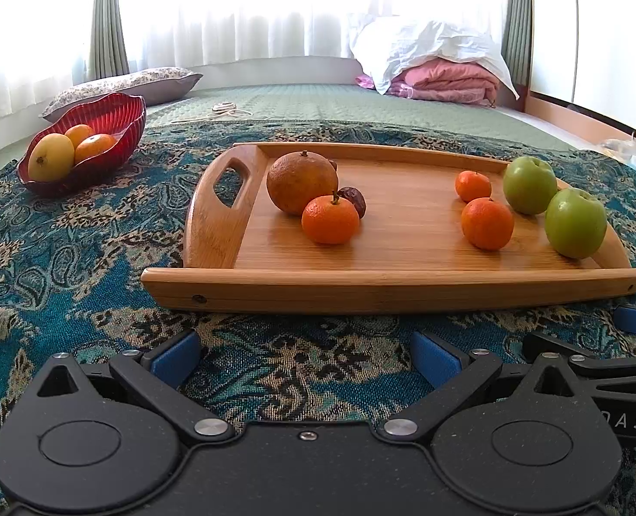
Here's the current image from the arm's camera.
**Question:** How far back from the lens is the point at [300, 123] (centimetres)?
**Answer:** 55.7 cm

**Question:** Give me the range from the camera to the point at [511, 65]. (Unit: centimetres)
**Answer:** 130.4 cm

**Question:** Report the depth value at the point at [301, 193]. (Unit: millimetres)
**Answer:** 216 mm

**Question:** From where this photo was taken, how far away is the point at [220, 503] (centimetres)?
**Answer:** 3.9 cm

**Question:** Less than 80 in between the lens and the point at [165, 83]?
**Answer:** yep

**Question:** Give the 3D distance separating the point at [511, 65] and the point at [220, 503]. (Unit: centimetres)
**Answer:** 199.7 cm

